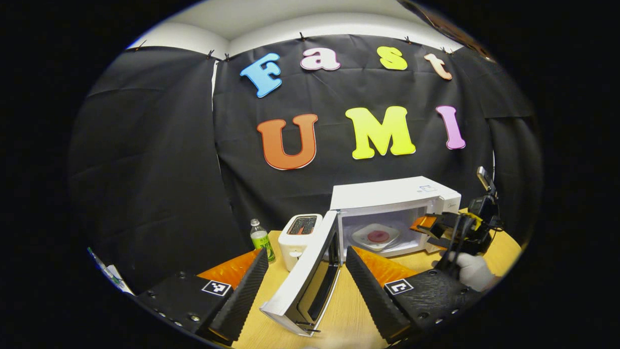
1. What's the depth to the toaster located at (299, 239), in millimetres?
410 millimetres
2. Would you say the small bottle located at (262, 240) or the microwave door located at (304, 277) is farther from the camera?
the small bottle
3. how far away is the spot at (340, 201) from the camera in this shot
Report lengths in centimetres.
44.8 centimetres
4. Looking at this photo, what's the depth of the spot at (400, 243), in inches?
17.3 inches
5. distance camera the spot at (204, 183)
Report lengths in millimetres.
669 millimetres
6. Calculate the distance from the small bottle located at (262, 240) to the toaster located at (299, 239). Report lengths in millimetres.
145 millimetres
